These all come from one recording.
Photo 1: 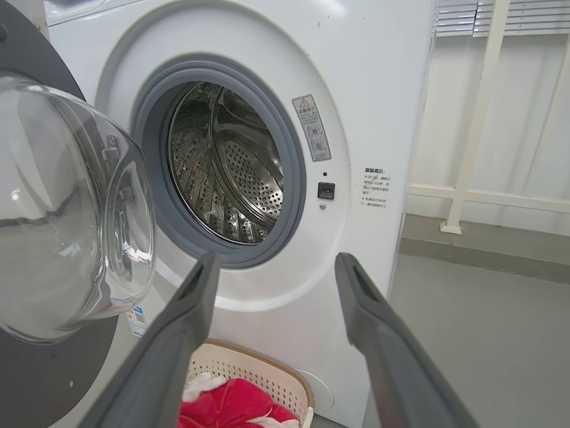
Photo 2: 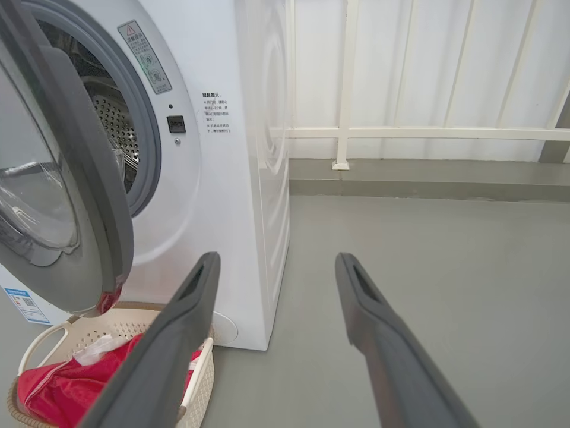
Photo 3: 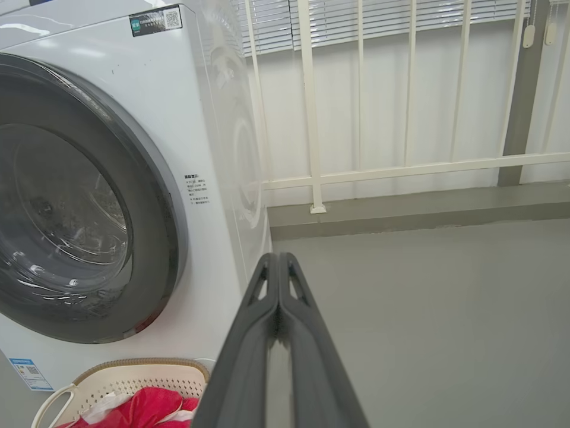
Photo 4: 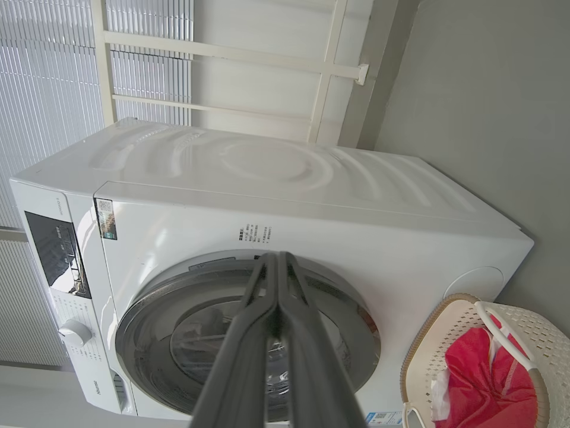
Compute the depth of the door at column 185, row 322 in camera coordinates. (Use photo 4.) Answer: ~19.4 in.
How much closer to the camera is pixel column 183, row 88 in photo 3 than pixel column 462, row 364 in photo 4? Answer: 4.7 in.
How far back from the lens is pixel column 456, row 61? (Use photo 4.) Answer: ~29.4 in.
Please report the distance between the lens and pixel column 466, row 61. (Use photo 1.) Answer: ~37.9 in.
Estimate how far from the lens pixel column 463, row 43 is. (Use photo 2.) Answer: ~40.1 in.
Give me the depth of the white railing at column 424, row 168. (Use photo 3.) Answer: ~49.7 in.
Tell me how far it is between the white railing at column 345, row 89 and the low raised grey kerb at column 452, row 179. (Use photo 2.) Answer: ~21.5 in.
